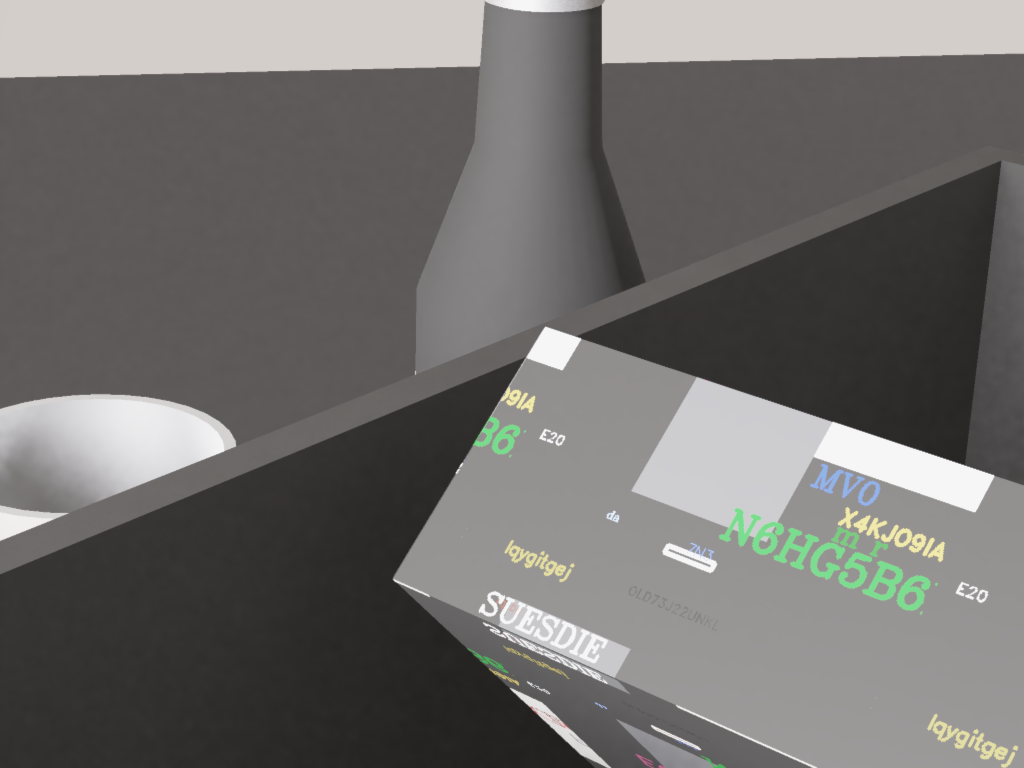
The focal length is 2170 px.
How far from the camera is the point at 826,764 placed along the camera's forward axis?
312 mm

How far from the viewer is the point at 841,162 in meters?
4.360

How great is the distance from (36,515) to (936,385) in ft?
0.777

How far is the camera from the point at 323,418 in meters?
0.399

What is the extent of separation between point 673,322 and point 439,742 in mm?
103

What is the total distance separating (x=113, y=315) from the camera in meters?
3.457

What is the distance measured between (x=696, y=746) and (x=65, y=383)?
9.611ft

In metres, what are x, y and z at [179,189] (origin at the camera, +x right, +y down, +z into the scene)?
(-0.624, -0.365, 4.072)

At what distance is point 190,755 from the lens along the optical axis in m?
0.386

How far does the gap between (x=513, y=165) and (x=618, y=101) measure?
13.962 feet

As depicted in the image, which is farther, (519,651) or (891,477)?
(519,651)

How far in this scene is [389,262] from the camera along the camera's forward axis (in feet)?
12.231

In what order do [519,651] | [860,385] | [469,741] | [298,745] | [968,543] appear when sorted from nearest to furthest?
[968,543] < [519,651] < [298,745] < [469,741] < [860,385]

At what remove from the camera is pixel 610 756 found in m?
0.405

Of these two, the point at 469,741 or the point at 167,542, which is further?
the point at 469,741

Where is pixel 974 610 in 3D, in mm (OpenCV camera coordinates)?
(67, 33, 314)

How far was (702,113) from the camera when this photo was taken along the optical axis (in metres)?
4.670

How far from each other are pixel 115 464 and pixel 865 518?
27.5 centimetres

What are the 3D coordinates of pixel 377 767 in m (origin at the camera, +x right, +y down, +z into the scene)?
(-0.027, 0.076, 0.429)

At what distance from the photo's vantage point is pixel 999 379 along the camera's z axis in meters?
0.585

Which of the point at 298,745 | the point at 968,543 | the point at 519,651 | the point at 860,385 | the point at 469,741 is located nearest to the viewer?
the point at 968,543

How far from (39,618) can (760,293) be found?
20.4 centimetres
